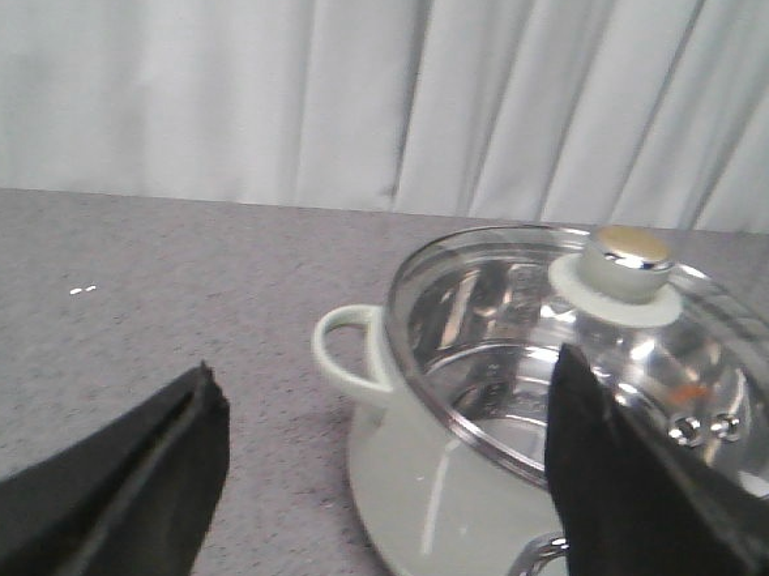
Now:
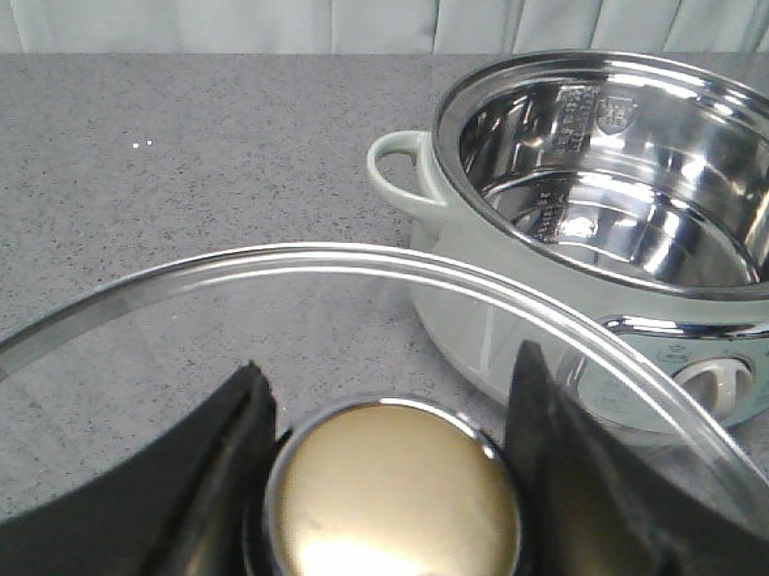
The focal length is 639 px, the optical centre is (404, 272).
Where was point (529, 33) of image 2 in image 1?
[484, 199]
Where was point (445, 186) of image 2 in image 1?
[392, 368]
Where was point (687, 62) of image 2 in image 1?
hidden
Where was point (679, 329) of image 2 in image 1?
hidden
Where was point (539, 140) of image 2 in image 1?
[491, 310]
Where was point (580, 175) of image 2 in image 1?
[529, 350]
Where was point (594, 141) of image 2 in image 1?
[544, 317]
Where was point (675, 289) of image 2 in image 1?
hidden
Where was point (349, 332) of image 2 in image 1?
[279, 516]
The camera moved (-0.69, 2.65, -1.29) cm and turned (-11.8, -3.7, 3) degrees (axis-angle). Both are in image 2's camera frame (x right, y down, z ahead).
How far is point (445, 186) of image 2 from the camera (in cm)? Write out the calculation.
Match in image 1: (392, 368)
Lens distortion: small
Without the rotation = (392, 368) rotated by (11.8, 3.7, -3) degrees = (435, 235)
Parallax in y = 235 - 186 = 49 px
Pixels from centre = 235 - 272 = -37 px
Depth = (focal length × move down - pixels from centre × move ahead) / parallax = (639 × 2.65 - (-37) × (-1.29)) / 49 = (1693.35 - 47.73) / 49 = 1645.62 / 49 = 33.6 cm
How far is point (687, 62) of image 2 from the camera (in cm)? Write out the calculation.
Match in image 1: hidden, so can't triangulate
Depth ≈ 76.5 cm
